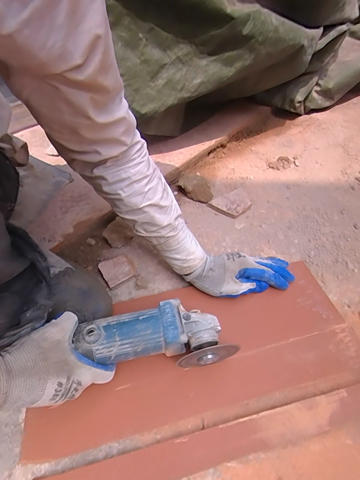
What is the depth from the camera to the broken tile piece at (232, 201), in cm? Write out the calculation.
Edge pixels: (209, 207), (246, 192)
Actual size parallel to the image plane: about 9.7 cm
Size in the image = sqrt((246 - 209)^2 + (207 - 192)^2) = 40 px
Focal length: about 250 px
Distance from the camera = focal length * actual size / size in the image = 250 * 9.7 / 40 = 60.6 cm
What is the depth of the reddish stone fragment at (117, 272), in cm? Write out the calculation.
Edge pixels: (103, 277), (131, 261)
Actual size parallel to the image plane: about 6.2 cm
Size in the image = sqrt((131 - 103)^2 + (277 - 261)^2) = 32 px
Distance from the camera = focal length * actual size / size in the image = 250 * 6.2 / 32 = 48.4 cm
